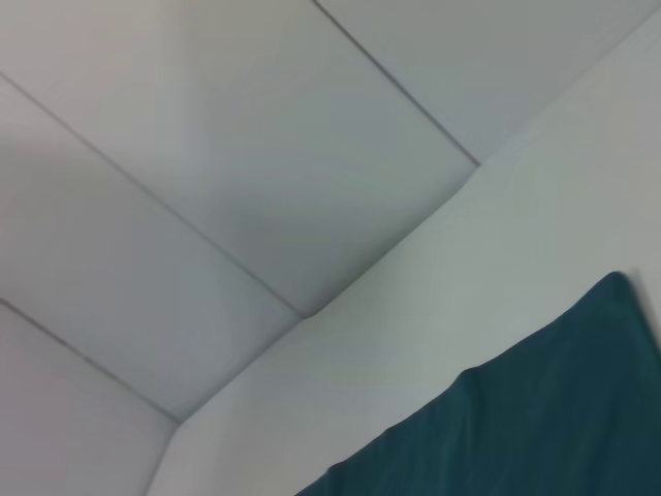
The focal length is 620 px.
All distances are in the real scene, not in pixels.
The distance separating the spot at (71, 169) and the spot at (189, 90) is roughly 25.2 cm.
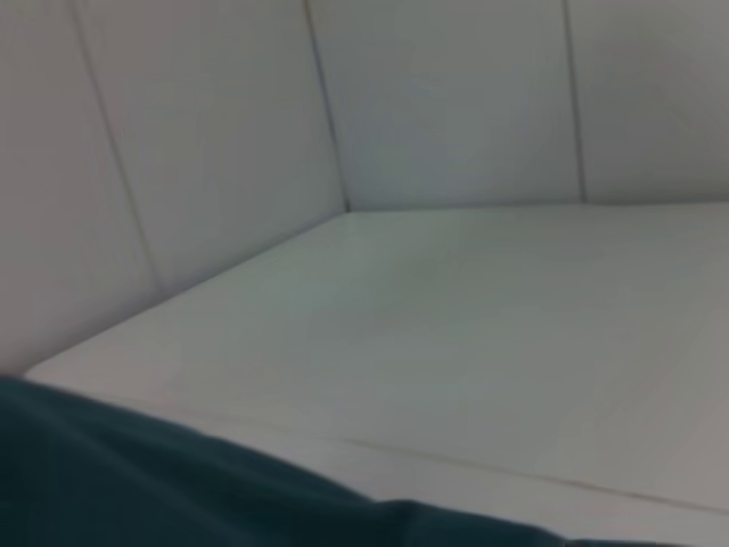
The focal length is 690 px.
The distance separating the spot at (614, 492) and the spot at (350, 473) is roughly 15.2 cm.
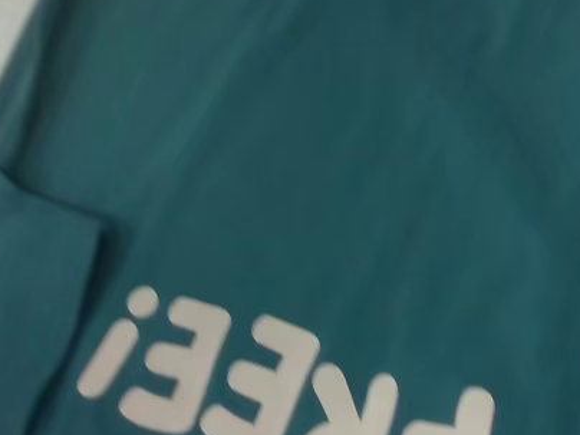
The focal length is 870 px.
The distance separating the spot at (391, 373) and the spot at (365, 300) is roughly 3.2 cm.
